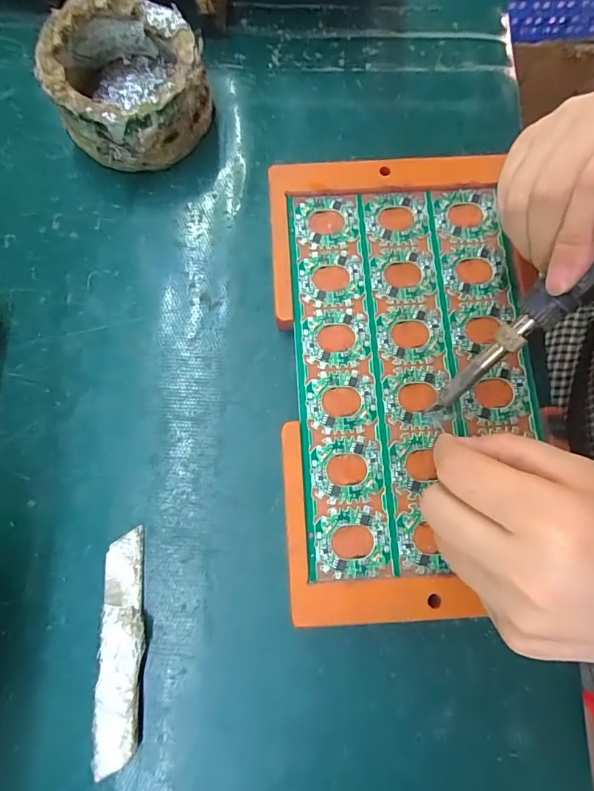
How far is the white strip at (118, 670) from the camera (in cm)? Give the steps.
Opposite edges: (131, 529), (112, 774)
True size ≈ 11.5 cm
Size in pixels = √((131 - 112)² + (774 - 529)²) = 246 px
Focal length ≈ 440 px
Distance = focal length · true size / size in pixels = 440 · 11.5 / 246 = 20.6 cm
